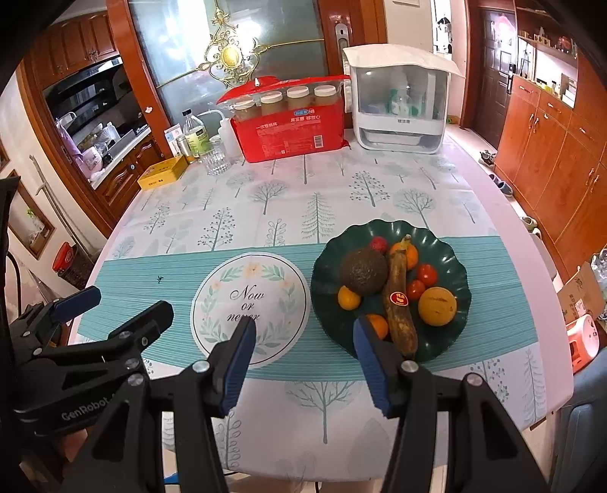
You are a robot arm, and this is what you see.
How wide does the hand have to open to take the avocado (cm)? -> 6.1
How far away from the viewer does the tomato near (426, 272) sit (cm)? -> 30.2
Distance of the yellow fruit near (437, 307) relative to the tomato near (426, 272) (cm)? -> 6.7
